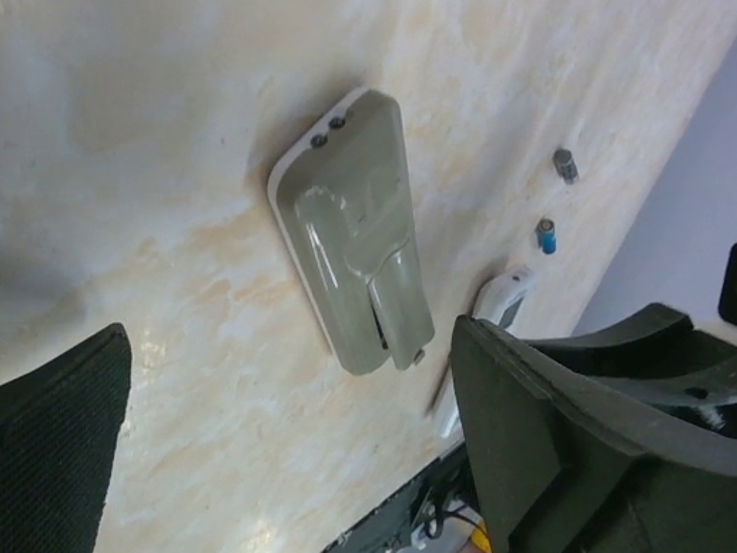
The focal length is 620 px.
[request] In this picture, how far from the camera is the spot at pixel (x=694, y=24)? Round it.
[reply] roughly 50 centimetres
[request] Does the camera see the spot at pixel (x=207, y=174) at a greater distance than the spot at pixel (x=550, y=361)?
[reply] yes
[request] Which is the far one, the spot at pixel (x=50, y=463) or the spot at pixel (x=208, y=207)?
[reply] the spot at pixel (x=208, y=207)
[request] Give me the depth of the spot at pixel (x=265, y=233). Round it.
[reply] roughly 19 centimetres
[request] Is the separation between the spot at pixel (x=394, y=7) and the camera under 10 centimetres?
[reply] no
